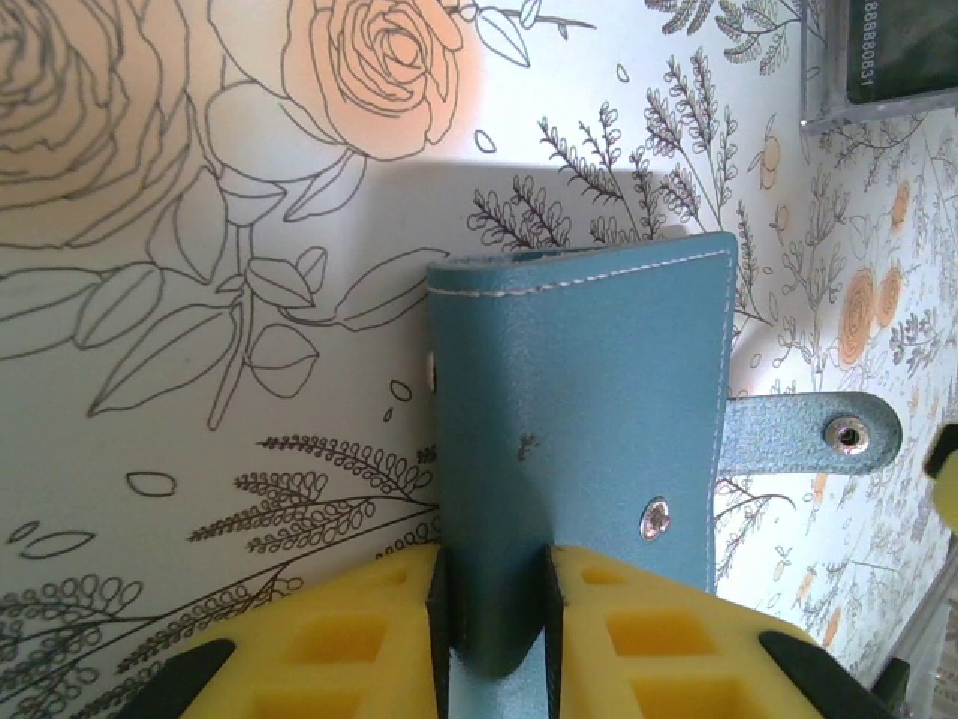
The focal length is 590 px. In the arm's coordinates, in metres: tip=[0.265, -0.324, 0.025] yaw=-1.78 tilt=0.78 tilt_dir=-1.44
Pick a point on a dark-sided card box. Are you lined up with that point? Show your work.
Dark-sided card box: at (883, 62)
Going straight down, the gripper lands at: (495, 574)
Offset right in the image ≈ 0.134 m
Offset up in the image ≈ 0.097 m
Image right, in the arm's axes = (cos(yaw), sin(yaw)) = (cos(-1.78), sin(-1.78)) = (-0.208, -0.978)
Image up, in the arm's axes = (-sin(yaw), cos(yaw)) = (0.978, -0.208)
Move = offset right × image right + offset up × image up = 0.134 × (-0.208, -0.978) + 0.097 × (0.978, -0.208) = (0.067, -0.151) m
New position = tip + move = (0.265, -0.324) + (0.067, -0.151) = (0.332, -0.475) m
Length of the move = √(0.067² + (-0.151)²) = 0.165 m
Lined up (within 0.02 m)? 0.165 ≥ 0.02, so no
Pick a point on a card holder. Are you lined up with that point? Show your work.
Card holder: at (584, 406)
Going straight down, the gripper lands at: (495, 574)
Offset right in the image ≈ 0.010 m
Offset up in the image ≈ 0.028 m
Image right, in the arm's axes = (cos(yaw), sin(yaw)) = (cos(-1.78), sin(-1.78)) = (-0.208, -0.978)
Image up, in the arm's axes = (-sin(yaw), cos(yaw)) = (0.978, -0.208)
Move = offset right × image right + offset up × image up = 0.010 × (-0.208, -0.978) + 0.028 × (0.978, -0.208) = (0.025, -0.016) m
New position = tip + move = (0.265, -0.324) + (0.025, -0.016) = (0.290, -0.340) m
Length of the move = √(0.025² + (-0.016)²) = 0.030 m
Lined up (within 0.02 m)? 0.030 ≥ 0.02, so no
